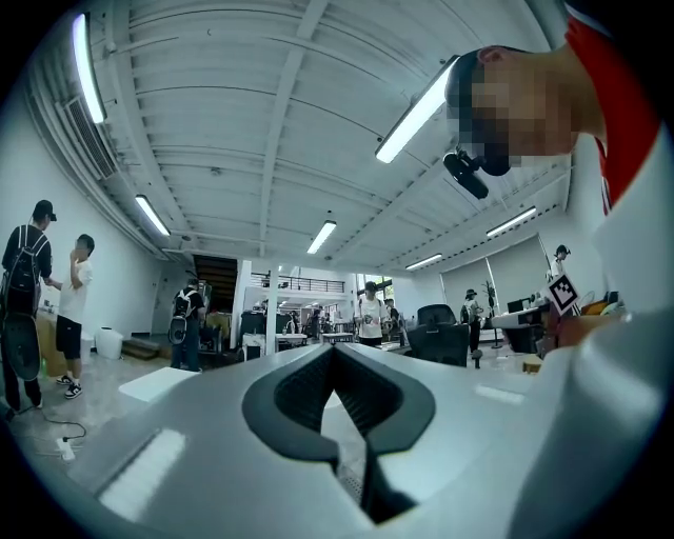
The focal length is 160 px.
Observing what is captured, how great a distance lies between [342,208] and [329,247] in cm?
154.3

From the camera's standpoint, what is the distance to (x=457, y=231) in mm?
3117

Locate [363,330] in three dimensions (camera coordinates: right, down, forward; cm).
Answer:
(45.9, 96.3, 234.0)

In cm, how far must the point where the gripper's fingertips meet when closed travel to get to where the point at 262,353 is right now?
365.5

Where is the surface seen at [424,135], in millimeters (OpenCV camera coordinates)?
(1029, -1503, 1348)

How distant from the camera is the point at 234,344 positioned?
10.974ft

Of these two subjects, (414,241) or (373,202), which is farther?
(414,241)

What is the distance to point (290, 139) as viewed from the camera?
4.781 feet

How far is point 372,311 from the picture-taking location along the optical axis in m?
2.43

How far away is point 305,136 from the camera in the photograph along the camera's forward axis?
1.44 metres

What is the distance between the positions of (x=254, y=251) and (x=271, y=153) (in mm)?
2998

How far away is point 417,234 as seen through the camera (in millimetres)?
3467

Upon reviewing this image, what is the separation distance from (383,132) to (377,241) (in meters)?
2.62

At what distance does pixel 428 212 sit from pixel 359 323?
2.40 metres

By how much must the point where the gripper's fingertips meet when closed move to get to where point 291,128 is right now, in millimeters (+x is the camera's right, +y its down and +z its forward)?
(-461, -1527, 1233)

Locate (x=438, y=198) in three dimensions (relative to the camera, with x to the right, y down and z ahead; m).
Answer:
(1.791, -1.190, 2.321)

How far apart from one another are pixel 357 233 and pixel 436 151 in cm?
215.0

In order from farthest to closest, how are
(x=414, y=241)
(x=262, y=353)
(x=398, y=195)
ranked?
(x=414, y=241) → (x=262, y=353) → (x=398, y=195)

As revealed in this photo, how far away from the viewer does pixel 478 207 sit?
7.952 ft

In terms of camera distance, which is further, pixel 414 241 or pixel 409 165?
pixel 414 241

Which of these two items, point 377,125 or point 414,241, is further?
point 414,241

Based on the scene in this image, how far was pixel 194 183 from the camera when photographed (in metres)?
1.77

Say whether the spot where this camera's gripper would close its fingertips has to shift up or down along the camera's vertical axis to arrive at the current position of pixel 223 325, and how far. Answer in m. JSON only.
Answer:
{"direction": "down", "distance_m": 1.317}

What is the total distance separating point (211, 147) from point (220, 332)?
140.68 inches

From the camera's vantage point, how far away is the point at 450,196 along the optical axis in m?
2.24

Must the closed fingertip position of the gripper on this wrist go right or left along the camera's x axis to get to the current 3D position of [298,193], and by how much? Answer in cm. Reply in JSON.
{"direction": "left", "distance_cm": 54.8}

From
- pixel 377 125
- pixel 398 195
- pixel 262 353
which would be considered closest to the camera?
pixel 377 125
